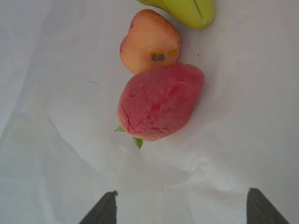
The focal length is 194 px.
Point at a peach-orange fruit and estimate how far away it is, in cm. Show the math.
Location: (149, 41)
Endpoints: (120, 47), (177, 31)
Size in the image = √((177 − 120)² + (47 − 31)²) = 59 px
Physical size ≈ 4.9 cm
Depth = focal length × physical size ÷ size in the image = 194 × 4.9 ÷ 59 = 16.1 cm
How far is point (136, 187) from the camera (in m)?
0.18
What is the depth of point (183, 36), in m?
0.17
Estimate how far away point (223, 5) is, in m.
0.15
